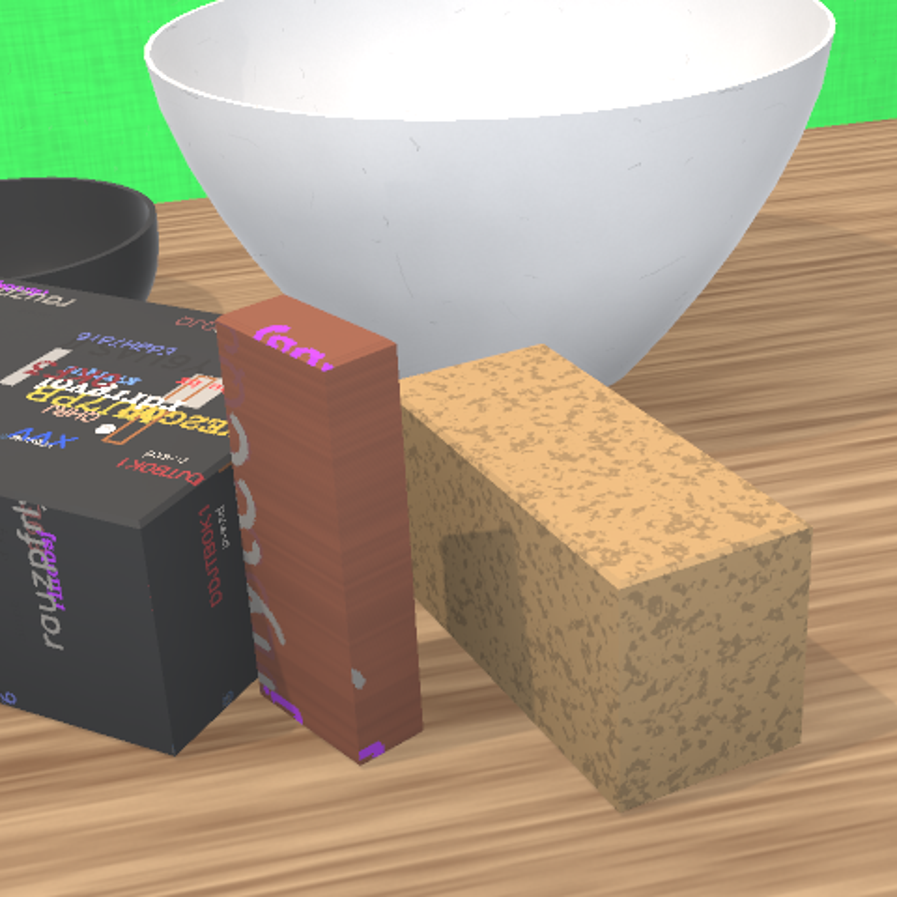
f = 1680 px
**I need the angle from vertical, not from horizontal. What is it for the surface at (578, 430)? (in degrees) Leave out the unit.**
90

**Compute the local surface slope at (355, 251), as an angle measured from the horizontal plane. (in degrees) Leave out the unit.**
65

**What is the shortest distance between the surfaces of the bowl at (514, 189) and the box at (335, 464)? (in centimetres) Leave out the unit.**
5.8

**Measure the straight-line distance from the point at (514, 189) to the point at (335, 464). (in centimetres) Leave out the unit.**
8.8

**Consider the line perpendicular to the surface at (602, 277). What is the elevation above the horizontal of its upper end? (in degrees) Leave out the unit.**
29

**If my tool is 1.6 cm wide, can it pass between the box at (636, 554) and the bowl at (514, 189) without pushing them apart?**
yes

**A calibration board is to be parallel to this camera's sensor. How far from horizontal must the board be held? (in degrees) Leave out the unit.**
63

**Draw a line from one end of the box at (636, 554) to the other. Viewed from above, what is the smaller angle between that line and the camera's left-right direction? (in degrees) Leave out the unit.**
63

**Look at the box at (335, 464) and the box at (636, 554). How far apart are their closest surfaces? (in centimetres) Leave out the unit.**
1.5

